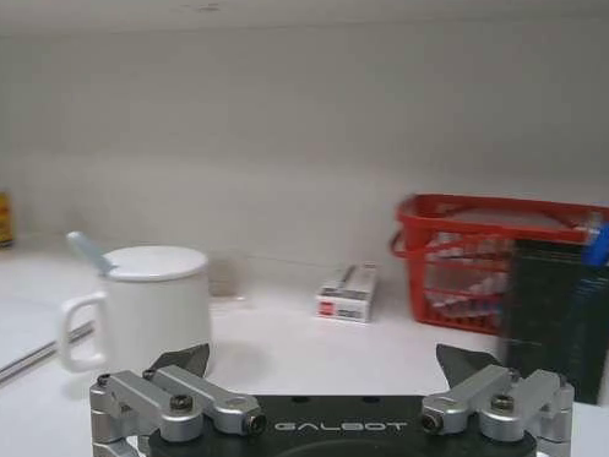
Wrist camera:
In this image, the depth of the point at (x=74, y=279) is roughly 608 millimeters.
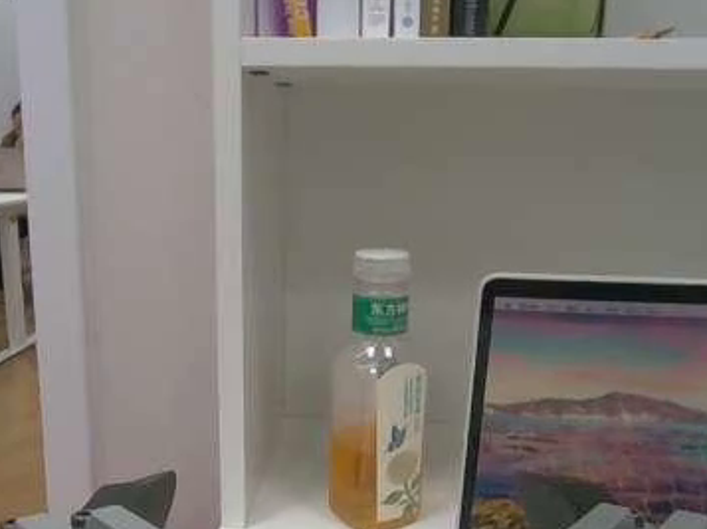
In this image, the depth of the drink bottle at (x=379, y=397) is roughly 540 millimeters.
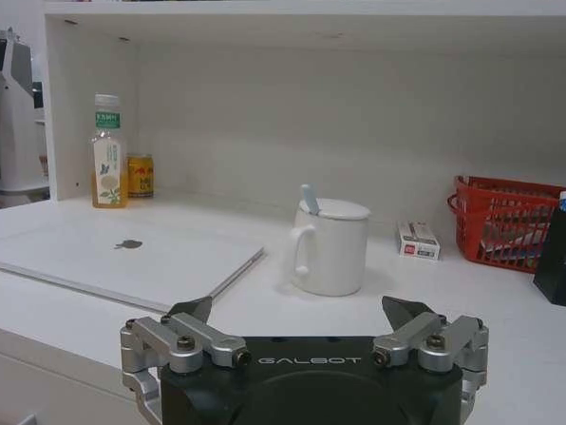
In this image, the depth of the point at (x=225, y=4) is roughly 532 millimeters.
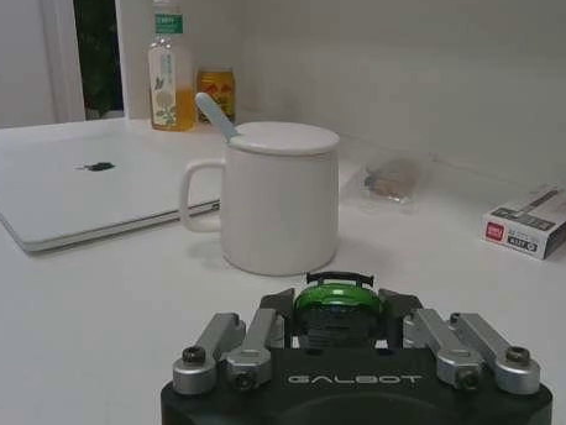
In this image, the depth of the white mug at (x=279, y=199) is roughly 333 millimeters.
